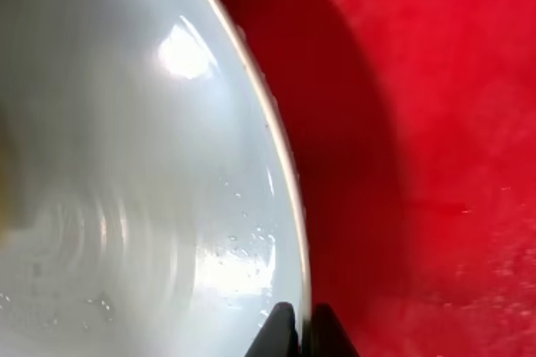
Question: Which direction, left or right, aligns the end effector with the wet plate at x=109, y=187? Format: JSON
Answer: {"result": "left"}

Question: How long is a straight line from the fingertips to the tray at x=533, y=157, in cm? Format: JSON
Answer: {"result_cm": 5.7}

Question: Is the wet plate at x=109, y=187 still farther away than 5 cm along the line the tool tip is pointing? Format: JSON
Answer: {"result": false}

